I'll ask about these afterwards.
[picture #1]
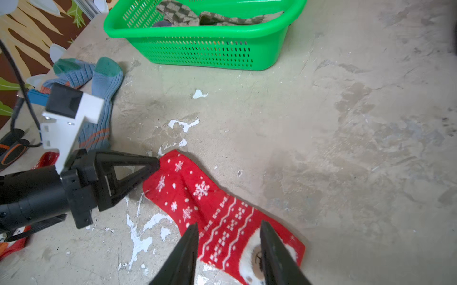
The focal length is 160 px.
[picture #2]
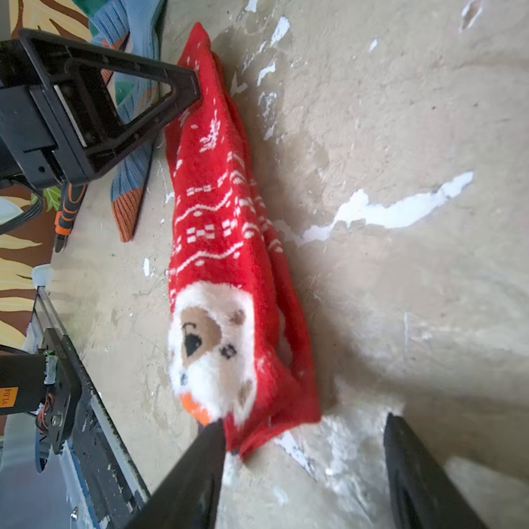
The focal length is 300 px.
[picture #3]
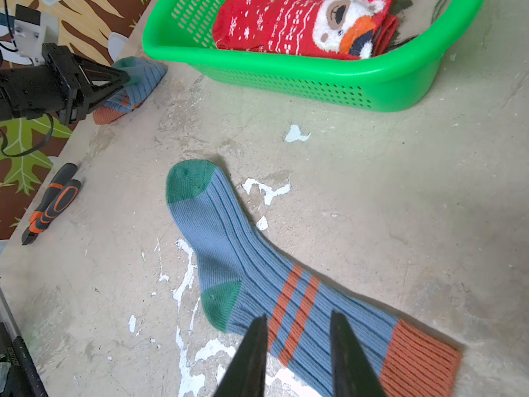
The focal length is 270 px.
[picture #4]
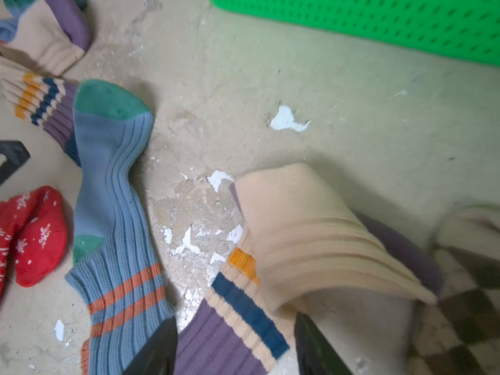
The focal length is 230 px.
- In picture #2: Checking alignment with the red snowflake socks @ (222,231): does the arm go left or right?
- I'm going with left.
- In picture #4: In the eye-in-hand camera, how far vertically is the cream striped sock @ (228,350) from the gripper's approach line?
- Looks like 7.1 cm down.
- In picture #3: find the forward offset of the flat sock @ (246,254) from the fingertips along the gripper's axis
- Looks like 14.2 cm.
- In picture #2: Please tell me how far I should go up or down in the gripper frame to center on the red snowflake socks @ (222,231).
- I'd say 3.9 cm up.
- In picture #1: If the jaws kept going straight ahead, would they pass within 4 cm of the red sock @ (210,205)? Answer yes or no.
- no
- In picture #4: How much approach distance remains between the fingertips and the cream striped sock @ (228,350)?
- 3.7 cm from the fingertips.
